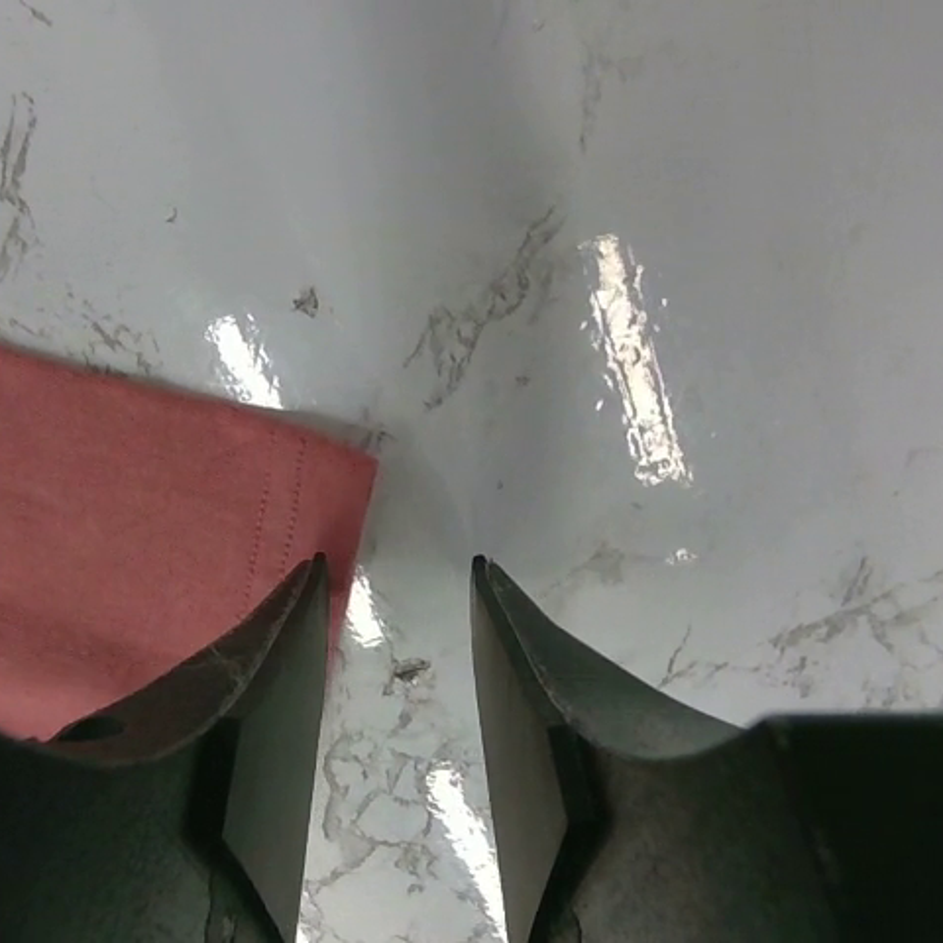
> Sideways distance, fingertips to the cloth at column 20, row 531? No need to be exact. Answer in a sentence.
The left/right displacement of the cloth relative to the tool tip is 8 centimetres to the left.
